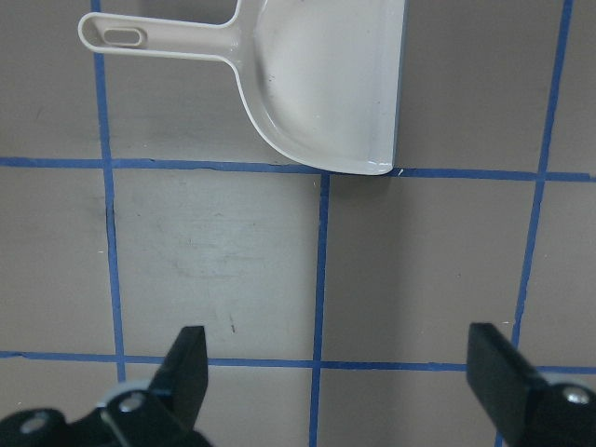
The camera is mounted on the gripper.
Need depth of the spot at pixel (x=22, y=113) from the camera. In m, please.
About 0.46 m.

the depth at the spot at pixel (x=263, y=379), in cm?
About 53 cm.

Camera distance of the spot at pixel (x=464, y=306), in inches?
About 20 in.

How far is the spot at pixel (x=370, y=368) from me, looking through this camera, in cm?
About 53 cm.

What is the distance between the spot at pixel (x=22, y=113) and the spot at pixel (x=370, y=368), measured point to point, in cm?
About 48 cm.

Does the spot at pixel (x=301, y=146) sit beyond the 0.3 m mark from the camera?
Yes.

